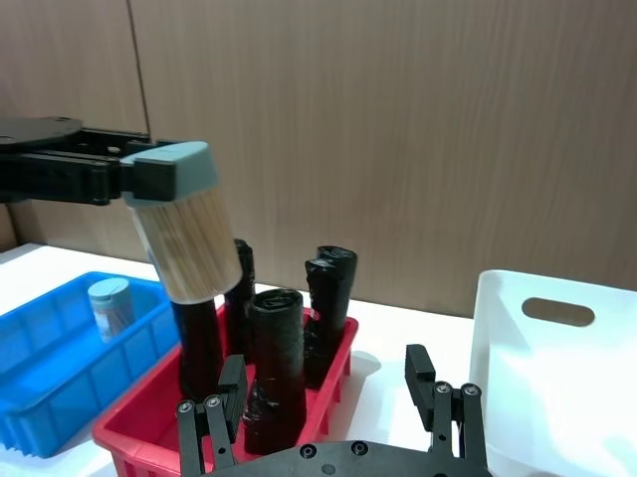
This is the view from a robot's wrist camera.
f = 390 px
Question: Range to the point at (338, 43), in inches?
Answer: Around 20.7 in

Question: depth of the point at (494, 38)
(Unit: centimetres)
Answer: Around 46.8 cm

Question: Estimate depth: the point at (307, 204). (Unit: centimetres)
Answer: Around 62.7 cm

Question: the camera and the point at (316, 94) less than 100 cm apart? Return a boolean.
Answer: True

